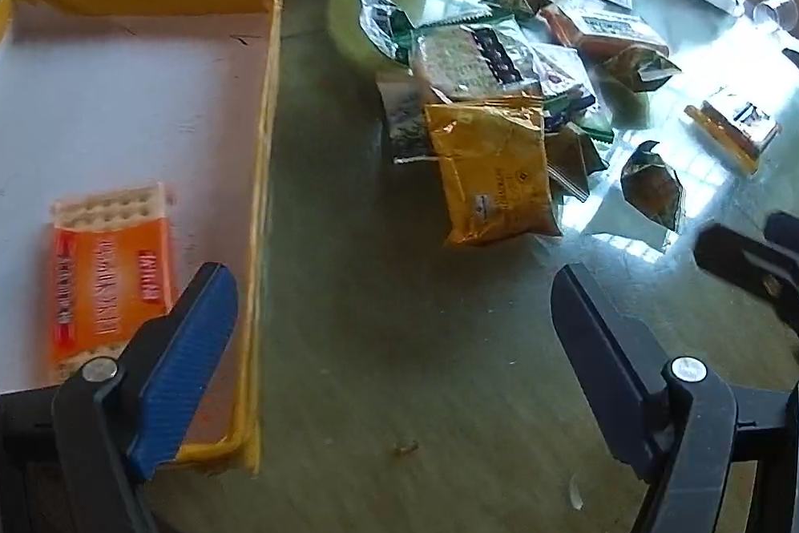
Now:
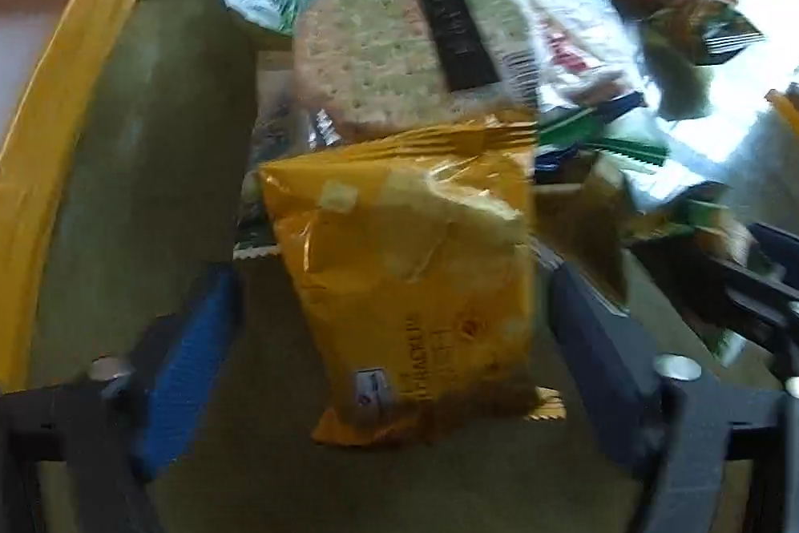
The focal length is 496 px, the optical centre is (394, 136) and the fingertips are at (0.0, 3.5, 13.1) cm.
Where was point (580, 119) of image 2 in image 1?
[561, 99]
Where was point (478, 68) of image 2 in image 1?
[512, 75]
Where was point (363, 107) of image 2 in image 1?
[459, 91]
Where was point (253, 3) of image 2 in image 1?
[379, 44]
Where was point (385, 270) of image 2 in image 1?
[485, 149]
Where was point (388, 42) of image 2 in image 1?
[465, 63]
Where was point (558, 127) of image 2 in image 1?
[552, 100]
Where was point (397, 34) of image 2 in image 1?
[469, 60]
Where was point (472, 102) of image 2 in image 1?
[512, 87]
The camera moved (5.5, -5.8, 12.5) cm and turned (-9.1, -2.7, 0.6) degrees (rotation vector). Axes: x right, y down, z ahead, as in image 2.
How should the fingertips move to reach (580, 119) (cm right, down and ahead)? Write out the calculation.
Match in image 1: (561, 99)
Lens distortion: small
With the camera's turn undone = (561, 99) rotated by (9.1, 2.7, -0.6) degrees = (591, 15)
Disparity in y = 15 - 119 = -104 px
Pixels from centre = 15 - 136 = -121 px
Depth = (focal length * move down - pixels from centre * move ahead) / disparity = (496 * (-5.8) - (-121) * 12.5) / (-104) = (-2876.8 - (-1512.5)) / (-104) = -1364.3 / (-104) = 13.1 cm
Right of the camera: about 5.2 cm
Down from the camera: about -0.5 cm
From the fingertips = (right, down, depth) - fingertips = (5.2, -0.5, 13.1) - (0.0, 3.5, 13.1) = (5.2, -4.0, 0.0) cm
Between the fingers? no
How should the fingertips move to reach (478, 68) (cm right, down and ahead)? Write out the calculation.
Match in image 1: (512, 75)
Lens distortion: small
With the camera's turn undone = (512, 75) rotated by (9.1, 2.7, -0.6) degrees = (540, -10)
Disparity in y = -10 - 68 = -78 px
Pixels from centre = -10 - 136 = -146 px
Depth = (focal length * move down - pixels from centre * move ahead) / disparity = (496 * (-5.8) - (-146) * 12.5) / (-78) = (-2876.8 - (-1825)) / (-78) = -1051.8 / (-78) = 13.5 cm
Right of the camera = (x - centre x) * depth / focal length = (478 - 394) * 13.5 / 496 = 2.3 cm
Down from the camera = (y - centre y) * depth / focal length = (68 - 136) * 13.5 / 496 = -1.9 cm
From the fingertips = (right, down, depth) - fingertips = (2.3, -1.9, 13.5) - (0.0, 3.5, 13.1) = (2.3, -5.4, 0.4) cm
Between the fingers? no
